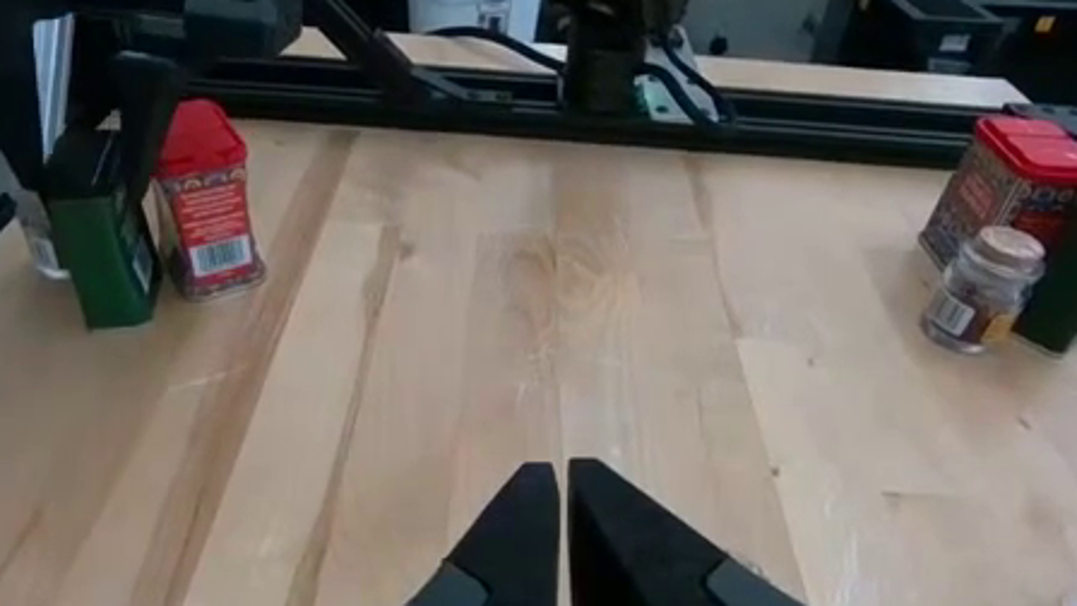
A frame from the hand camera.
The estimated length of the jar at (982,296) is 6.7cm.
